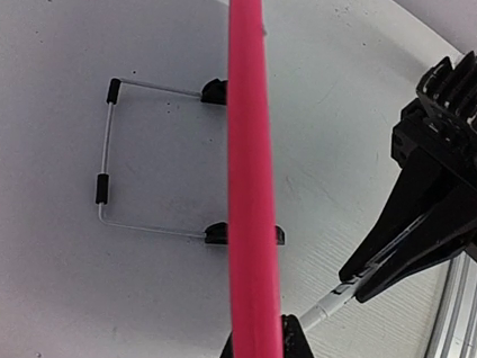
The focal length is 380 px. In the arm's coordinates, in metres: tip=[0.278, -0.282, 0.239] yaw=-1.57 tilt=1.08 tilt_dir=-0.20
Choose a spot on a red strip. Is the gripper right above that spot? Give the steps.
Red strip: at (253, 250)
Spot straight below the gripper: (172, 348)
Gap right in the picture: about -0.020 m (measured parallel to the ground, though from here the point appears right of the landing spot)
Gap up in the picture: about 0.006 m
Picture right, in the arm's axes = (cos(yaw), sin(yaw)) = (cos(-1.57), sin(-1.57)) = (0.001, -1.000)
Picture up, in the arm's axes = (-sin(yaw), cos(yaw)) = (1.000, 0.001)
Move = gap right * picture right + gap up * picture up = -0.020 * (0.001, -1.000) + 0.006 * (1.000, 0.001) = (0.006, 0.020) m
Target = tip + move = (0.278, -0.282) + (0.006, 0.020) = (0.284, -0.262) m
Distance to move = sqrt(0.006^2 + 0.020^2) = 0.021 m
Lined up (within 0.02 m)? 0.021 >= 0.02, so no
